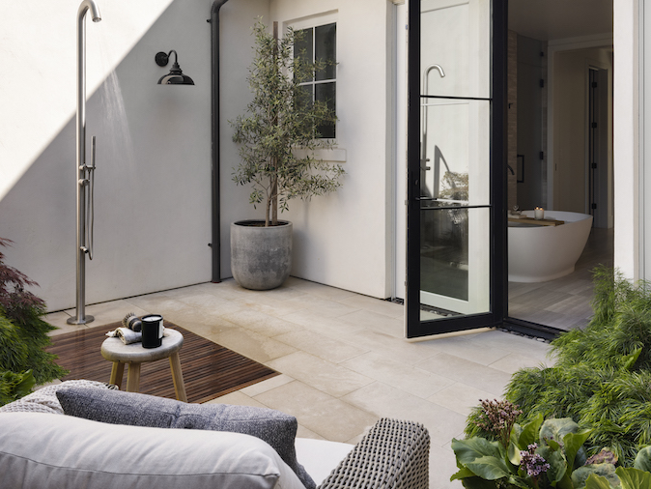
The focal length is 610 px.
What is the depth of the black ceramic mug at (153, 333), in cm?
232.6
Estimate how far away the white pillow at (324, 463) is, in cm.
158.2
